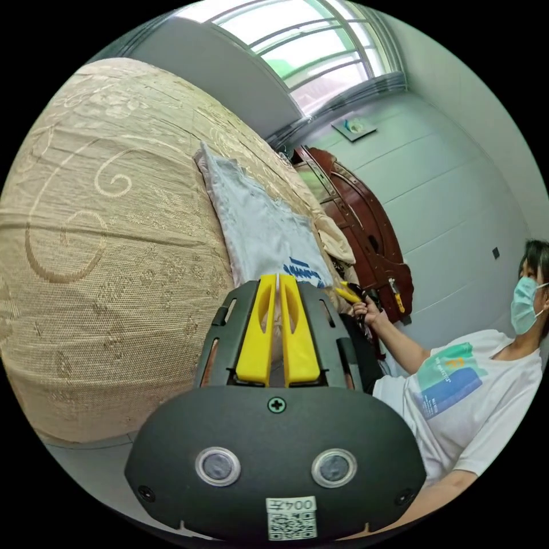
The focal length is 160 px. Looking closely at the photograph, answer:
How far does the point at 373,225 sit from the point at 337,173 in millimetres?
1457

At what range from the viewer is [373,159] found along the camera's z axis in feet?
8.806

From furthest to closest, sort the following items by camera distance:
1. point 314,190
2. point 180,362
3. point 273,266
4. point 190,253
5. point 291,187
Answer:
1. point 314,190
2. point 291,187
3. point 273,266
4. point 190,253
5. point 180,362

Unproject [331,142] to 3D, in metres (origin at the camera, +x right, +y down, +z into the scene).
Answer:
(1.449, -3.610, 3.180)

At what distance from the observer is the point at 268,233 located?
0.744 m

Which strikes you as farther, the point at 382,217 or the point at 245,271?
the point at 382,217

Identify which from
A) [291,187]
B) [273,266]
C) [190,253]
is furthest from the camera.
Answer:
[291,187]

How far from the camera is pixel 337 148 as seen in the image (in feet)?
10.212

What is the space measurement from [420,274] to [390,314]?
1047mm

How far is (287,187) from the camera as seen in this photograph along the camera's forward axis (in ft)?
5.959

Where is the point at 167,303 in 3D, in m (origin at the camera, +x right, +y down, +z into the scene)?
(-0.202, 0.042, 0.261)

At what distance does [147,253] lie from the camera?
10.28 inches

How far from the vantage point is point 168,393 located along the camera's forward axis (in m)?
0.193

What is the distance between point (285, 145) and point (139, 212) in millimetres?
4936

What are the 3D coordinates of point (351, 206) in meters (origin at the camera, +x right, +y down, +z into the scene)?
(1.511, -1.480, 2.824)

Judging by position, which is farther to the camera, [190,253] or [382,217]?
[382,217]

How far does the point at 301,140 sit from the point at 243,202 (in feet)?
15.786

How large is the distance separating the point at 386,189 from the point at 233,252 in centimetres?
374.5

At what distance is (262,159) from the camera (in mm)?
1461

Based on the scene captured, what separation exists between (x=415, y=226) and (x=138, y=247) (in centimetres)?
382.6

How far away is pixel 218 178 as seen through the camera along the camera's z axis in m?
0.516

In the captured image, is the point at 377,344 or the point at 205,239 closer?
the point at 205,239

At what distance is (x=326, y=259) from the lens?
1806 mm
